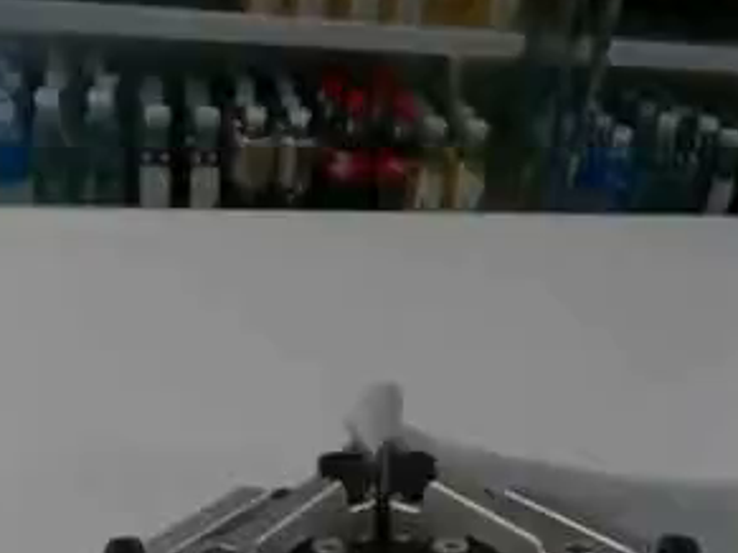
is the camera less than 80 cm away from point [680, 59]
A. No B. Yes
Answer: A. No
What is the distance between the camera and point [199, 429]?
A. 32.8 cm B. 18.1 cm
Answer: A. 32.8 cm
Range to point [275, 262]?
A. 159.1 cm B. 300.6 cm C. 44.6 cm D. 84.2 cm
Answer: C. 44.6 cm
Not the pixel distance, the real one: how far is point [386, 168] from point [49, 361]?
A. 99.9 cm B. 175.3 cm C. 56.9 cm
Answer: A. 99.9 cm
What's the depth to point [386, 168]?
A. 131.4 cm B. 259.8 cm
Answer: A. 131.4 cm
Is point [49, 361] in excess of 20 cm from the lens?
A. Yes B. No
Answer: A. Yes
